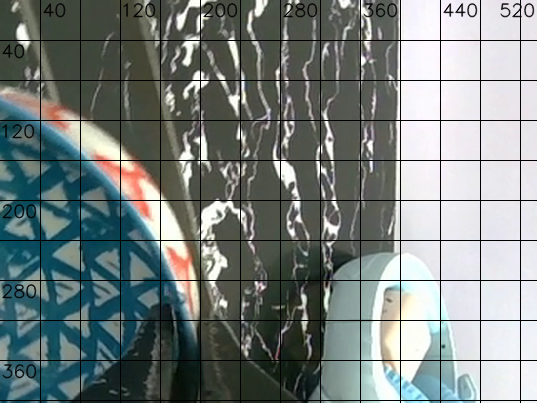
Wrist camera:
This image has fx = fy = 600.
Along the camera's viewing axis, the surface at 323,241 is forty-seven centimetres out.
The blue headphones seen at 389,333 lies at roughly forty-five centimetres from the camera.
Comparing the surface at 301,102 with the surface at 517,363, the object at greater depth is the surface at 517,363.
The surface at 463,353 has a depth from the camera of fifty-nine centimetres.
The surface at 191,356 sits thirteen centimetres from the camera.
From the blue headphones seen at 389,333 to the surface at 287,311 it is eight centimetres.
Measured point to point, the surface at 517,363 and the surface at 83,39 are forty-eight centimetres apart.
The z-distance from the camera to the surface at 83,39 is twenty-eight centimetres.
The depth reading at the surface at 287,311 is forty-three centimetres.
